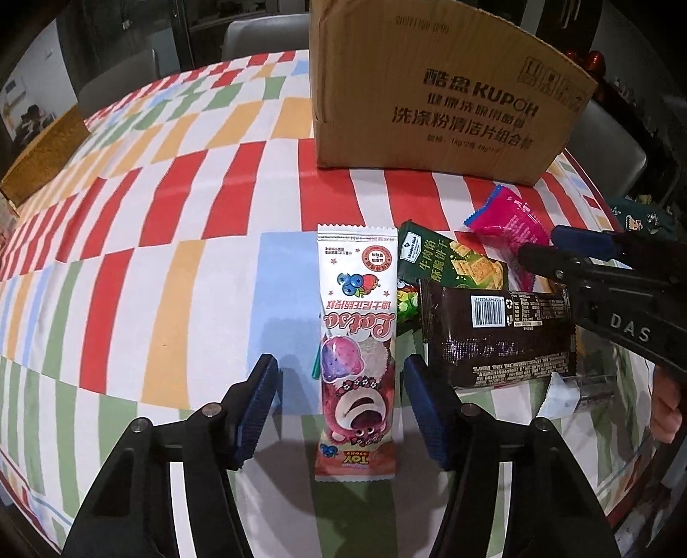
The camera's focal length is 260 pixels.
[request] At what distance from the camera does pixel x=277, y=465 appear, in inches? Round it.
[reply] Roughly 4 inches.
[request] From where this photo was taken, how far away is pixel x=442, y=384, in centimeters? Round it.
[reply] Looks like 9 centimeters.
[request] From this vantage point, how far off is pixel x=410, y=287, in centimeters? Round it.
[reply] About 13 centimeters from the camera.
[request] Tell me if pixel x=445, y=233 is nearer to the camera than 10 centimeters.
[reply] no
